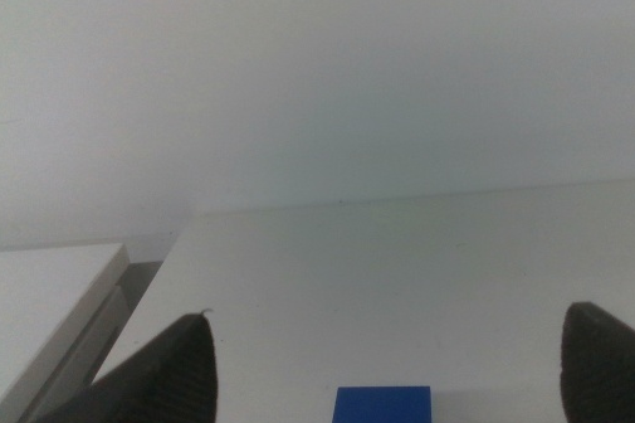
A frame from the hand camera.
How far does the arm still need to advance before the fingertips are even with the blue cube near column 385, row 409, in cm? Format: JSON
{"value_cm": 13.5}
